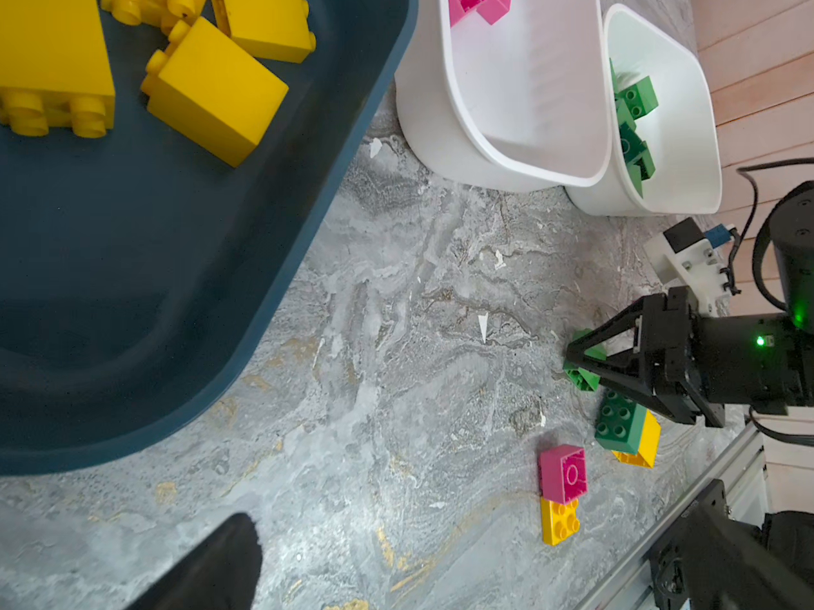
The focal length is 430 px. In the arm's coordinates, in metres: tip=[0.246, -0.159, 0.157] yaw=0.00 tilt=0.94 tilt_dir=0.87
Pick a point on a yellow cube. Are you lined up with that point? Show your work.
Yellow cube: at (33, 17)
Going straight down, the gripper lands at: (253, 453)
Gap right in the image ≈ -0.091 m
Gap up in the image ≈ 0.138 m
Image right, in the arm's axes = (cos(yaw), sin(yaw)) = (cos(0.00), sin(0.00)) = (1.000, 0.000)
Image up, in the arm's axes = (-sin(yaw), cos(yaw)) = (0.000, 1.000)
Move = gap right * image right + gap up * image up = -0.091 * (1.000, 0.000) + 0.138 * (0.000, 1.000) = (-0.091, 0.138) m
New position = tip + move = (0.246, -0.159) + (-0.091, 0.138) = (0.155, -0.021) m
Length of the move = sqrt((-0.091)^2 + 0.138^2) = 0.165 m
Lined up (within 0.02 m)? 0.165 >= 0.02, so no
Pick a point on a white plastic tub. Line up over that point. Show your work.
White plastic tub: at (505, 110)
Going straight down, the gripper lands at: (253, 453)
Gap right in the image ≈ 0.162 m
Gap up in the image ≈ 0.226 m
Image right, in the arm's axes = (cos(yaw), sin(yaw)) = (cos(0.00), sin(0.00)) = (1.000, 0.000)
Image up, in the arm's axes = (-sin(yaw), cos(yaw)) = (0.000, 1.000)
Move = gap right * image right + gap up * image up = 0.162 * (1.000, 0.000) + 0.226 * (0.000, 1.000) = (0.162, 0.226) m
New position = tip + move = (0.246, -0.159) + (0.162, 0.226) = (0.408, 0.067) m
Length of the move = sqrt(0.162^2 + 0.226^2) = 0.278 m
Lined up already (within 0.02 m)? 0.278 >= 0.02, so no
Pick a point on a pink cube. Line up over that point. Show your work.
Pink cube: at (561, 462)
Going straight down, the gripper lands at: (253, 453)
Gap right in the image ≈ 0.207 m
Gap up in the image ≈ -0.025 m
Image right, in the arm's axes = (cos(yaw), sin(yaw)) = (cos(0.00), sin(0.00)) = (1.000, 0.000)
Image up, in the arm's axes = (-sin(yaw), cos(yaw)) = (0.000, 1.000)
Move = gap right * image right + gap up * image up = 0.207 * (1.000, 0.000) + (-0.025) * (0.000, 1.000) = (0.207, -0.025) m
New position = tip + move = (0.246, -0.159) + (0.207, -0.025) = (0.453, -0.184) m
Length of the move = sqrt(0.207^2 + (-0.025)^2) = 0.209 m
Lined up already (within 0.02 m)? 0.209 >= 0.02, so no
